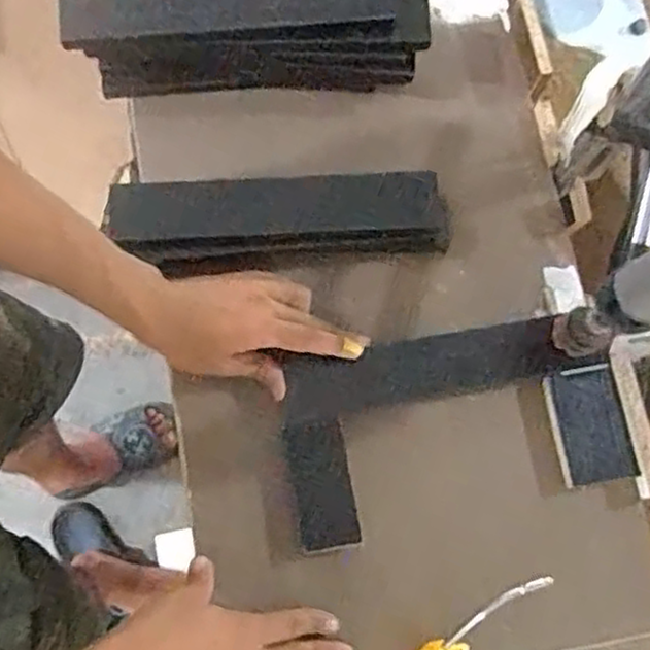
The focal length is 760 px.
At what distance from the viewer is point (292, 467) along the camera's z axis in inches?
26.22

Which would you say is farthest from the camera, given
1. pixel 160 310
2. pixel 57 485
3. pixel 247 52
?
pixel 57 485

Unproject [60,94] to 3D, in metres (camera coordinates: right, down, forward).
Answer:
(-0.559, -0.487, 1.601)

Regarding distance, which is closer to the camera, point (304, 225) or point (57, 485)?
point (304, 225)

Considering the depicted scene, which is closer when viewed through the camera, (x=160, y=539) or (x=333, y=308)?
(x=333, y=308)

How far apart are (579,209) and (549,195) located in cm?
3.5

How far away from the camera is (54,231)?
571 millimetres

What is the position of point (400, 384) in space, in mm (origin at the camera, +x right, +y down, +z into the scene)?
(67, 53, 682)

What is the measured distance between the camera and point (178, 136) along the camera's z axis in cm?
76.1

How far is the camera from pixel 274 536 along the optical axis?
0.656 m

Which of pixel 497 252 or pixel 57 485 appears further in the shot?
pixel 57 485

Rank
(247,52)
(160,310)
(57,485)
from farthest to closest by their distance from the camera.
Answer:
(57,485) > (247,52) > (160,310)

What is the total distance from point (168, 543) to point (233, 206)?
3.438ft

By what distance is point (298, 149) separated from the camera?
763mm

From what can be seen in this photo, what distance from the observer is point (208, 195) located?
2.197 feet

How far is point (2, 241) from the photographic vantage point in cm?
55.9

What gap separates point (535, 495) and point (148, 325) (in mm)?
360

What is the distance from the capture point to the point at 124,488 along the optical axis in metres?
1.557

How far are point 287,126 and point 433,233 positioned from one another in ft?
0.625

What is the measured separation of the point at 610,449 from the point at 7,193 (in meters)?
0.530

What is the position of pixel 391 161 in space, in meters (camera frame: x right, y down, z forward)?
(0.066, -0.162, 0.757)

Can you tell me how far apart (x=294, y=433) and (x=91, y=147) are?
3.795ft

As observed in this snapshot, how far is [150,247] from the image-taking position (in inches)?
26.35
